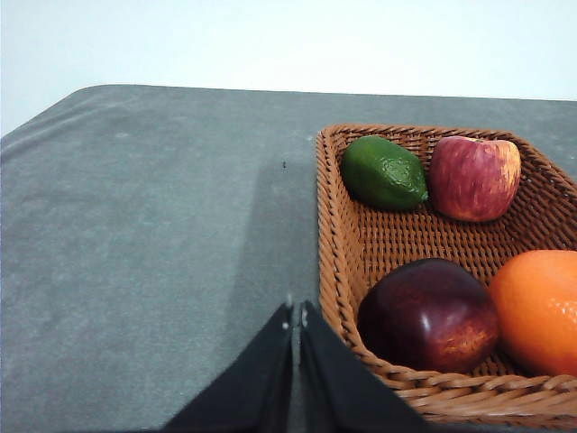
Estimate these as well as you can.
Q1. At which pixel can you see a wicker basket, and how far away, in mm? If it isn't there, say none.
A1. (347, 271), 228 millimeters

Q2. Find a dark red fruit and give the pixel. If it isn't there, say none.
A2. (428, 316)

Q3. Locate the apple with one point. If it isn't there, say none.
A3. (475, 177)

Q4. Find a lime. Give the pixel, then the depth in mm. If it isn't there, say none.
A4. (383, 172), 344 millimeters

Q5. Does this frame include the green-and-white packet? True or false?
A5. False.

